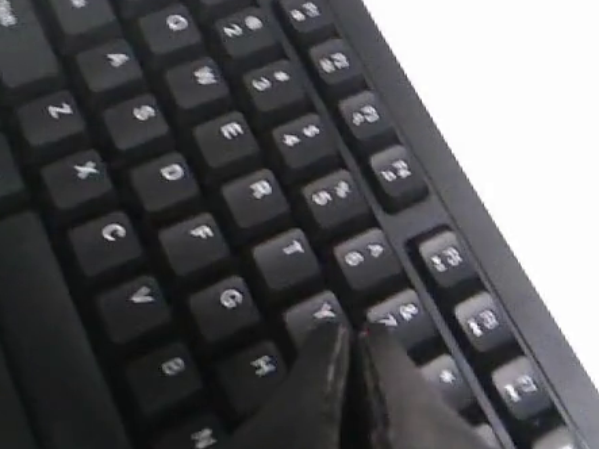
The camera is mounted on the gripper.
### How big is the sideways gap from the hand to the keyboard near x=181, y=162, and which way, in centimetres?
4 to the left

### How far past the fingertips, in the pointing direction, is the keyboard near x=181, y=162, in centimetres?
7

